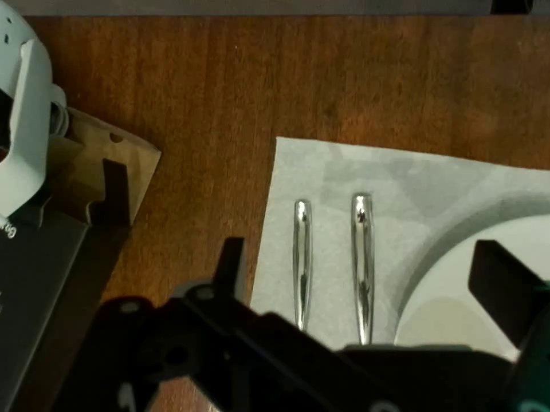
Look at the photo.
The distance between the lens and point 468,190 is 31.3 cm.
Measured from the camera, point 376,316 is 31.6 cm away.
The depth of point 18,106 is 27.3 cm.
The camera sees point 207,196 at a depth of 34.0 cm.
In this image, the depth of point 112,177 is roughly 31.1 cm.
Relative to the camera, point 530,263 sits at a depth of 29.5 cm.
